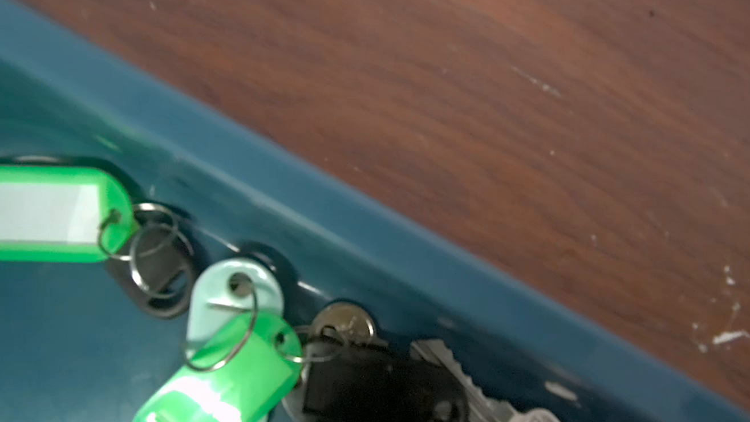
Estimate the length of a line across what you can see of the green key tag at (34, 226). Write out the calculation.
True size ≈ 2.2 cm
Edges: (34, 260), (36, 166)
Apparent size = sqrt((36 - 34)^2 + (260 - 166)^2) = 94 px
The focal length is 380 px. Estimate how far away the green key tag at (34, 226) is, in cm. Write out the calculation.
Depth = focal length * true size / apparent size = 380 * 2.2 / 94 = 8.9 cm
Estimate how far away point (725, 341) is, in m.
0.118
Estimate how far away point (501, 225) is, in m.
0.116
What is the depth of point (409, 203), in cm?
11.4
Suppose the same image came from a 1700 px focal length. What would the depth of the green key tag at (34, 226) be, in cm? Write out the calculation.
Depth = focal length * true size / apparent size = 1700 * 2.2 / 94 = 39.8 cm
